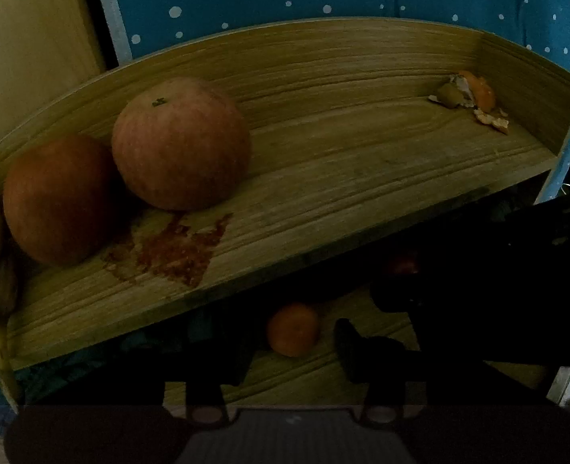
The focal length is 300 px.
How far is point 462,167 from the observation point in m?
0.15

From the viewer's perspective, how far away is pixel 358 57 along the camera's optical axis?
6.85 inches

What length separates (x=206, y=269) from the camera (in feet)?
0.40

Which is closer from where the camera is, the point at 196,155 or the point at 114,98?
the point at 196,155

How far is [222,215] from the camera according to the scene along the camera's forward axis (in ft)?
0.46

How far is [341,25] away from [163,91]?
0.12 metres

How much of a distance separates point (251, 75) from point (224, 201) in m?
0.08

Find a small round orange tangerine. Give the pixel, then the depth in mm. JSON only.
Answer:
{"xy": [292, 329], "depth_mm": 145}

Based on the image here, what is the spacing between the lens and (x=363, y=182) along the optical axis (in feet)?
0.48

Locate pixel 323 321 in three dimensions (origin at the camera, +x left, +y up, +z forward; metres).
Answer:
(-0.022, -0.052, 0.169)

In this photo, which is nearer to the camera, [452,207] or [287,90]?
[452,207]

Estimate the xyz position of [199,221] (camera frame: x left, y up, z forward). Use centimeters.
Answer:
(4.1, 0.5, 13.8)

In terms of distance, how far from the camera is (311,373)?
0.489 ft

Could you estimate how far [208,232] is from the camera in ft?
0.44

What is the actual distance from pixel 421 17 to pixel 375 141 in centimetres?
13.3

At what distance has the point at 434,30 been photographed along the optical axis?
17.0cm

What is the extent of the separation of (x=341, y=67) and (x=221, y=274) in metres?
0.15
